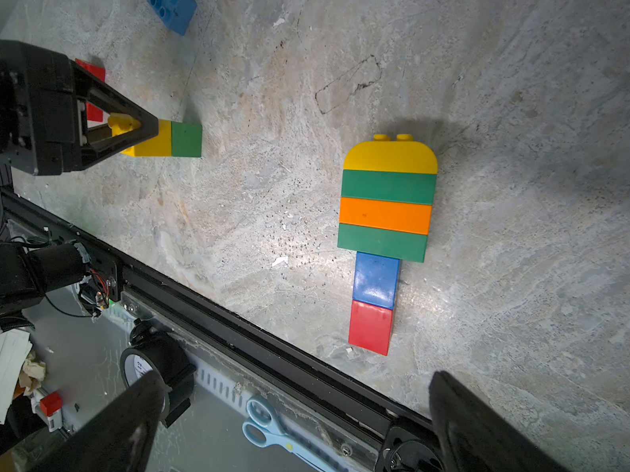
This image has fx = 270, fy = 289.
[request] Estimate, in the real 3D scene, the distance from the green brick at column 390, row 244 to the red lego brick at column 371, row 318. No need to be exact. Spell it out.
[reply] Two inches.
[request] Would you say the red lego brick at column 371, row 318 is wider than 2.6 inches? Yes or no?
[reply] No.
